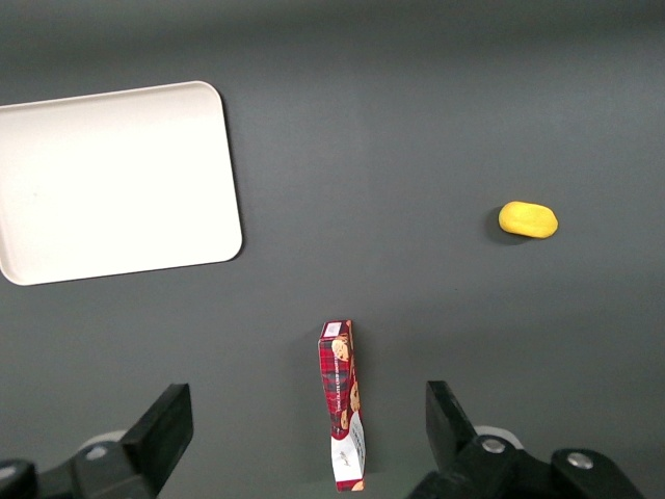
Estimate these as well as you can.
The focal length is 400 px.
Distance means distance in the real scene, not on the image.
Please give distance of the point at <349, 240> from the point at <543, 296>. A rough figure will do. Say it as you would aloud. Thirty-two centimetres.
Please give distance of the point at <27, 139> from the point at <205, 115>. A rough figure will do. Say it as you would aloud. Twenty-seven centimetres.
Please give distance of the point at <640, 222> from the point at <324, 382>. A rough figure will do. Say it as you would aloud. Fifty-three centimetres.
I'm checking: the point at <324, 382> further than 120 centimetres from the camera? Yes or no? No.
Could you check if the point at <124, 33> is closer to the camera than 20 centimetres? Yes or no? No.
